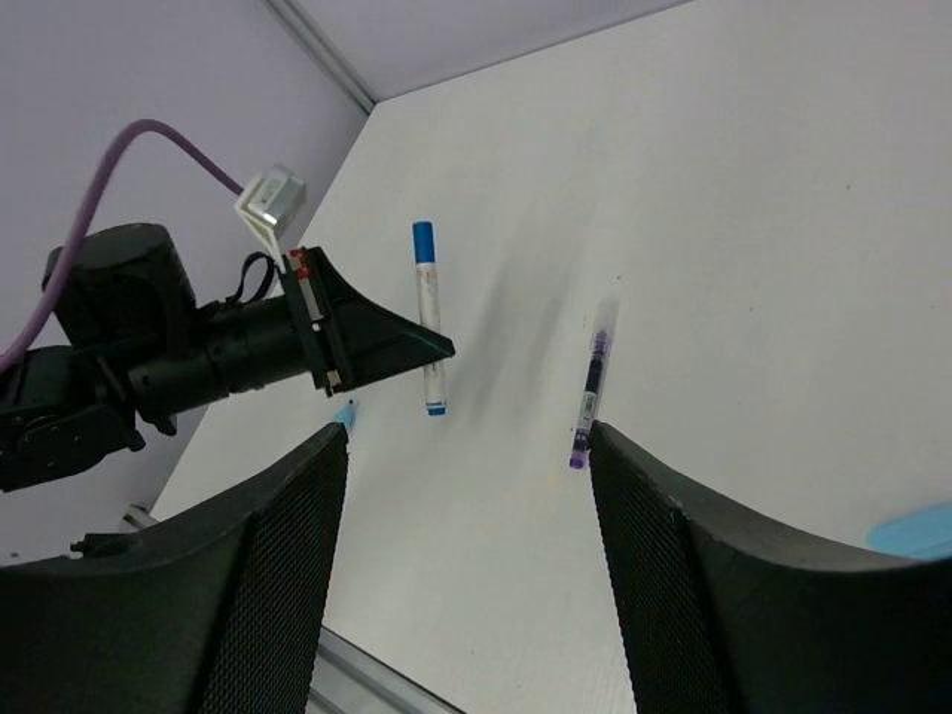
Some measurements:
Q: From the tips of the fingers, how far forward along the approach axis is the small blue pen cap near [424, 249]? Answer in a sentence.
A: Along the tool axis, the small blue pen cap near [424, 249] sits beyond the tool tip by 25.0 centimetres.
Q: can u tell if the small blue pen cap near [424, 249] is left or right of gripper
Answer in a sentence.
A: Aligning the TCP with the small blue pen cap near [424, 249] requires a shift to the left.
